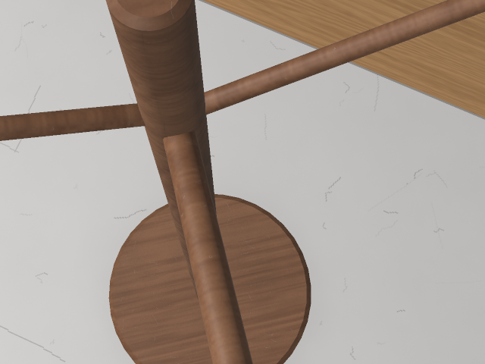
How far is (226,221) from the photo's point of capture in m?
0.633

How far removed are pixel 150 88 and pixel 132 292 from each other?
405 mm

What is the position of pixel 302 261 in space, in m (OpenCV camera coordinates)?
(0.038, 0.050, 0.628)

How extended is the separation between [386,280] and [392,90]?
0.420 feet

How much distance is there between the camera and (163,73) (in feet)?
0.720

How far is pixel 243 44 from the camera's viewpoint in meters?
0.677

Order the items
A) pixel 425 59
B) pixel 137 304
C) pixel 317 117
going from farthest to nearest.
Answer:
pixel 425 59, pixel 317 117, pixel 137 304

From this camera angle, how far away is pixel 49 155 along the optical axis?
658mm

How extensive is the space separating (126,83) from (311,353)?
21.5cm

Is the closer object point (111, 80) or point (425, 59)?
point (111, 80)

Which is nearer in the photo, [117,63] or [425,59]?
[117,63]

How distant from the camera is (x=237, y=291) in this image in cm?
62.2

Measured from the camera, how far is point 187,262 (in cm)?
48.4

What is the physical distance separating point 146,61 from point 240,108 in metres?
0.454

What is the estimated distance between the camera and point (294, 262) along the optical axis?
24.68 inches

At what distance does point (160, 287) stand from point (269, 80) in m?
0.375

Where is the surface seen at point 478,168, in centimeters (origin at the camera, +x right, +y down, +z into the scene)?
(15.4, -0.9, 65.7)

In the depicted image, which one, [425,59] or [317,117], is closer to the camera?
[317,117]

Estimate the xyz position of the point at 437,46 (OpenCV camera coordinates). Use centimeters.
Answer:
(29.7, -20.6, 152.6)

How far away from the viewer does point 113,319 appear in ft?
2.034

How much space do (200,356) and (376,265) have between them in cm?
12.6

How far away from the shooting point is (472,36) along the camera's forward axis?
60.27 inches

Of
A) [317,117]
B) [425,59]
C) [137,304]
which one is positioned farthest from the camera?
[425,59]
